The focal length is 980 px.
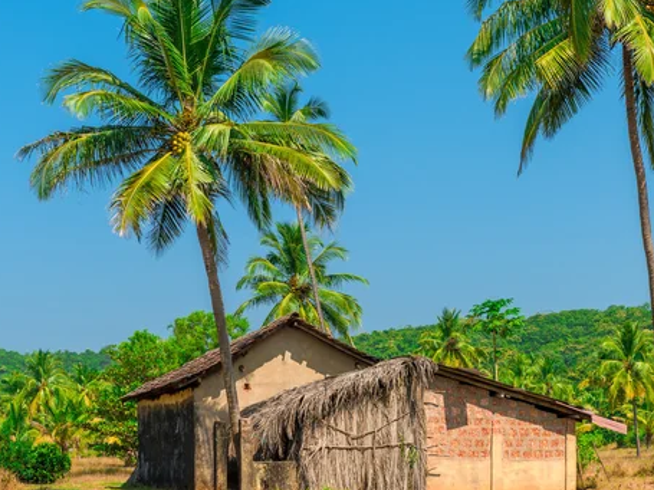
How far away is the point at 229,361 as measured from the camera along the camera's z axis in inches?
841

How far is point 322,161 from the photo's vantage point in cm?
2196

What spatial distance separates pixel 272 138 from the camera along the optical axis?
21.3 metres

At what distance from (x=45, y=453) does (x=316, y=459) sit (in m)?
12.0

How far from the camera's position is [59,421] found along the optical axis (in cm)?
4551

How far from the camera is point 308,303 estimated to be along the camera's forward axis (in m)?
40.8

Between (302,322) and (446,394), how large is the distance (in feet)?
15.1

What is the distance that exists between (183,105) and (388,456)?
8.96 m

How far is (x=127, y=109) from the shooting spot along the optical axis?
821 inches

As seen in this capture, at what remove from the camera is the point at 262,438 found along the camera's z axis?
70.0 ft

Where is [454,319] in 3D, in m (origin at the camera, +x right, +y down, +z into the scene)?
(7.06, 4.12, 53.90)

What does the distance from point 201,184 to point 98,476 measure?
18.6 m

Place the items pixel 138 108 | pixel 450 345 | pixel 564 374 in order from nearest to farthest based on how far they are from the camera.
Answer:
1. pixel 138 108
2. pixel 450 345
3. pixel 564 374

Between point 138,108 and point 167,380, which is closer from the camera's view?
point 138,108

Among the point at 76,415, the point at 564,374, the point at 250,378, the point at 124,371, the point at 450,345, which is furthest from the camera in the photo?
the point at 564,374

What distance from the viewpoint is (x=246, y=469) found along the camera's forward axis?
68.0 ft

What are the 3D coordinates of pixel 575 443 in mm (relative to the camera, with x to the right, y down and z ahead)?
(6003, 4789, 23560)

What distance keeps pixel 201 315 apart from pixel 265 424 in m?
15.5

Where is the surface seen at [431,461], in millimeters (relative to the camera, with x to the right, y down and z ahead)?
(2360, 4882, 22002)

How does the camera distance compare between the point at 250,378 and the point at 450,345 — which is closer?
the point at 250,378

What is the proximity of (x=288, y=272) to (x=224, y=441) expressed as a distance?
766 inches

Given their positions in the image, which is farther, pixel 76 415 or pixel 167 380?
pixel 76 415

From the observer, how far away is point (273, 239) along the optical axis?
4138 centimetres
